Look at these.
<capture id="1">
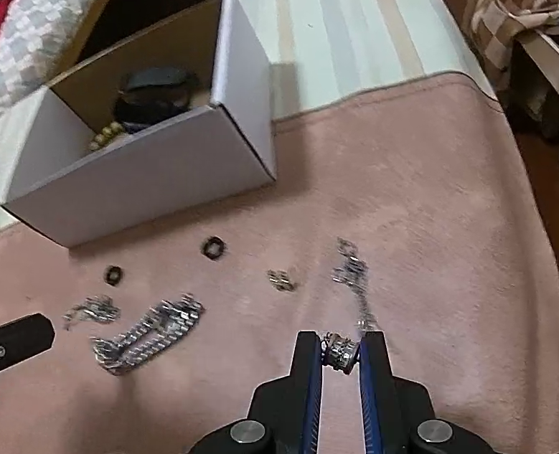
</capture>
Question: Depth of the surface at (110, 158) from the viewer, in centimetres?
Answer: 24 cm

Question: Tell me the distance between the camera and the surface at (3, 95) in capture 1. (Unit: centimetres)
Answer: 59 cm

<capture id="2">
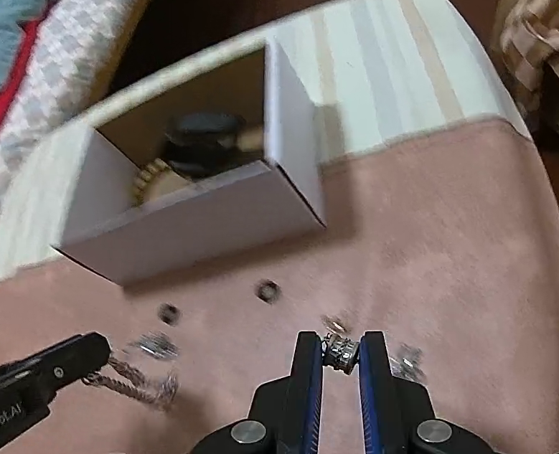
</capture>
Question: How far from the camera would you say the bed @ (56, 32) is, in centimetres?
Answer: 77 cm

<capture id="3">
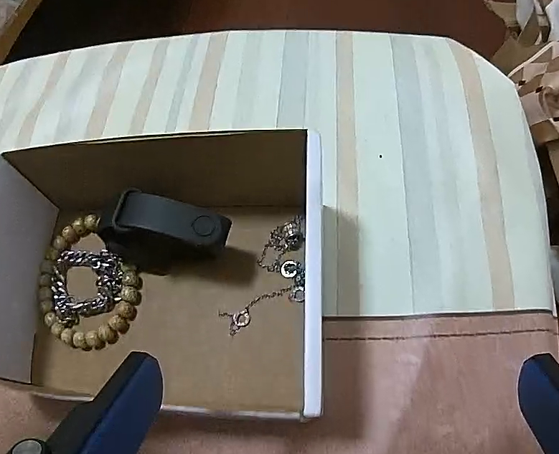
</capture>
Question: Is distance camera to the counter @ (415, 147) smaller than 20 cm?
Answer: no

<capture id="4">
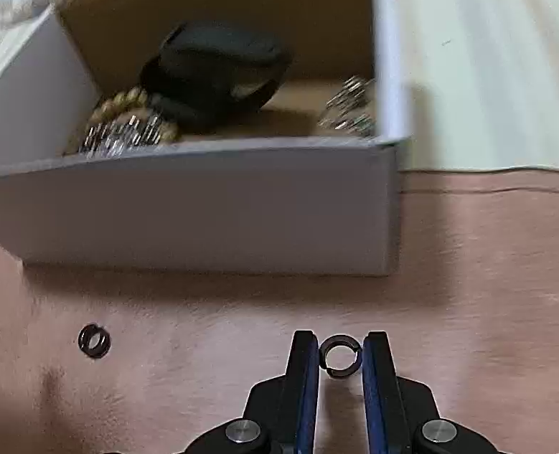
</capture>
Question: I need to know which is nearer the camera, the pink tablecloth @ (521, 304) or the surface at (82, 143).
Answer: the pink tablecloth @ (521, 304)

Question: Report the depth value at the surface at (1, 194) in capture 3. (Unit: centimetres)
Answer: 21 cm

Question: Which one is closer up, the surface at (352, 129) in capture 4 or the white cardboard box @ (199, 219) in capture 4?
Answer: the white cardboard box @ (199, 219) in capture 4

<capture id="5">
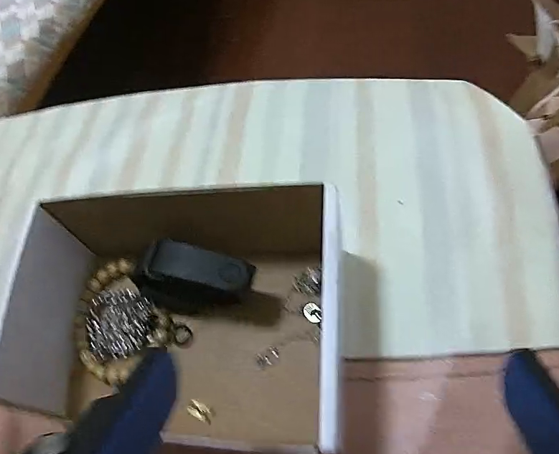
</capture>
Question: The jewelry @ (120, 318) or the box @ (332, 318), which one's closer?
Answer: the box

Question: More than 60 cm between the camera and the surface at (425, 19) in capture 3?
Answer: yes

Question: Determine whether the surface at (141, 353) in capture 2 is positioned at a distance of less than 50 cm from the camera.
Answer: yes

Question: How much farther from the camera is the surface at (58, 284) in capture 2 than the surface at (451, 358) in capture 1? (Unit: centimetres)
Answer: 21 cm

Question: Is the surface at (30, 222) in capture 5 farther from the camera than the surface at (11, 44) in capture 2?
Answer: no

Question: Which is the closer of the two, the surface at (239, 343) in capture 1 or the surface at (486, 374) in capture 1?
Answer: the surface at (486, 374) in capture 1

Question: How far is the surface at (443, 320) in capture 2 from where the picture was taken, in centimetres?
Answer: 22 cm

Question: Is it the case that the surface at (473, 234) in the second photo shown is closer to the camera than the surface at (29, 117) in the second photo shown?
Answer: yes

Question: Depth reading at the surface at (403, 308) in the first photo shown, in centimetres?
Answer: 20 cm

